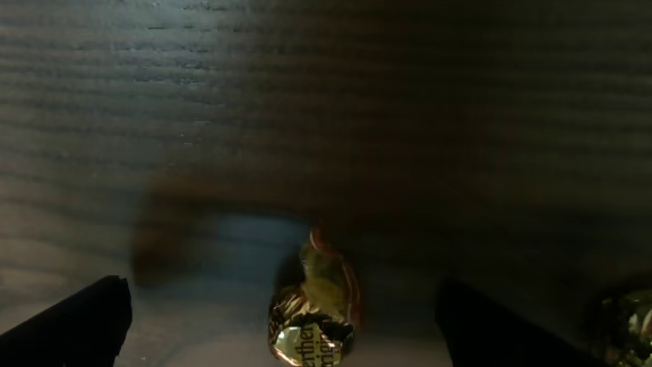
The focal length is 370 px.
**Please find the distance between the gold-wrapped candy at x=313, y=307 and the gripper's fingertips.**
1.6 cm.

